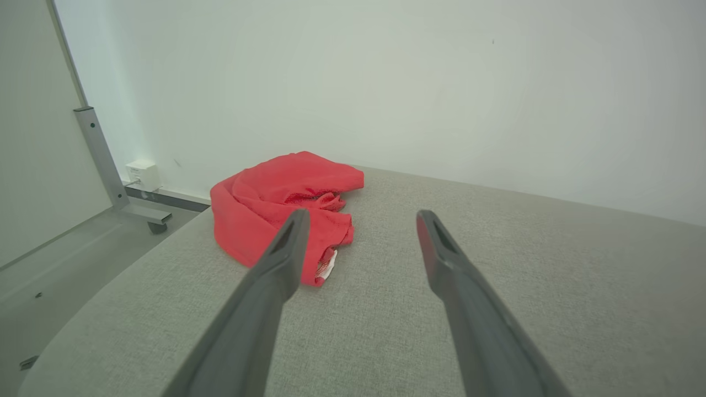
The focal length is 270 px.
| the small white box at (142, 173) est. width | 97mm |
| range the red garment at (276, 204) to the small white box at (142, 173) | 820mm |
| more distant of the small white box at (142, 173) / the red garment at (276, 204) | the small white box |
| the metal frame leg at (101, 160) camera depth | 770mm |
